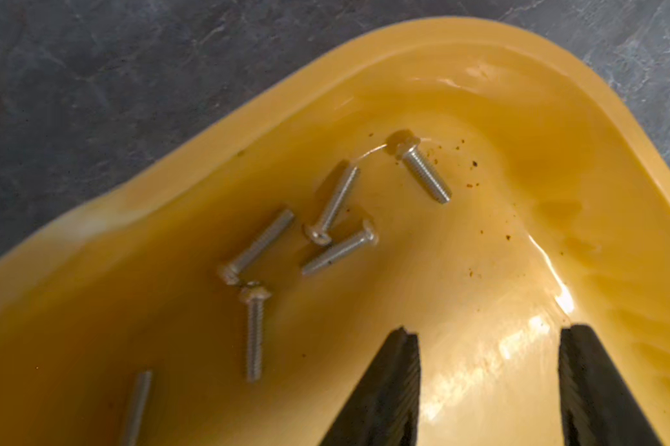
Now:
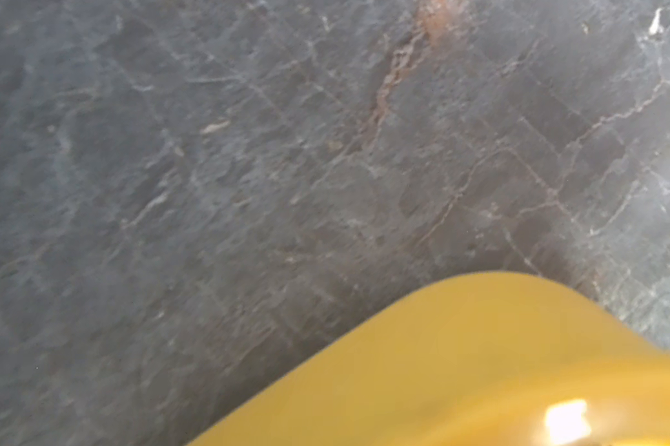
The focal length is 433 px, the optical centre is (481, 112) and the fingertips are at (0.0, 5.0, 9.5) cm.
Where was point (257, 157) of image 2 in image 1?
[286, 9]
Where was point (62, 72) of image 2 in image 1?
out of view
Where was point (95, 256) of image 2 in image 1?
[174, 61]
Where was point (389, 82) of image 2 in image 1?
out of view
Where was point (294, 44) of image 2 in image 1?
out of view
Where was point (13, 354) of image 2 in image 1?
[112, 121]
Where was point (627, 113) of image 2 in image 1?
[527, 7]
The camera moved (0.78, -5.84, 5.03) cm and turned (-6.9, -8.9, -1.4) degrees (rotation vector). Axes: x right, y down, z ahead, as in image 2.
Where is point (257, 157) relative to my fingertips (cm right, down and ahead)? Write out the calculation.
Same point in image 1: (286, 9)
Lens distortion: small
Corrected for the turn = (286, 9) rotated by (6.9, 8.9, 1.4) degrees = (360, -45)
Shift in y = -45 - 157 = -202 px
Pixels from centre = -45 - 112 = -157 px
Depth = (focal length * move down - pixels from centre * move ahead) / shift = (433 * (-5.84) - (-157) * 5.03) / (-202) = (-2528.72 - (-789.71)) / (-202) = -1739.01 / (-202) = 8.6 cm
Right of the camera = (x - centre x) * depth / focal length = (257 - 481) * 8.6 / 433 = -4.4 cm
Down from the camera = (y - centre y) * depth / focal length = (157 - 112) * 8.6 / 433 = 0.9 cm
From the fingertips = (right, down, depth) - fingertips = (-4.4, 0.9, 8.6) - (0.0, 5.0, 9.5) = (-4.4, -4.1, -0.9) cm
Between the fingers? no
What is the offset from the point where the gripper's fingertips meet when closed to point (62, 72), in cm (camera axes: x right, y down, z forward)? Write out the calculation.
Same point in image 1: out of view, so can't triangulate
Depth by eye ~ 8.5 cm
Right of the camera = (x - centre x) * depth / focal length = (62 - 481) * 8.5 / 433 = -8.2 cm
Down from the camera = (y - centre y) * depth / focal length = (72 - 112) * 8.5 / 433 = -0.8 cm
From the fingertips = (right, down, depth) - fingertips = (-8.2, -0.8, 8.5) - (0.0, 5.0, 9.5) = (-8.2, -5.8, -1.0) cm
Between the fingers? no
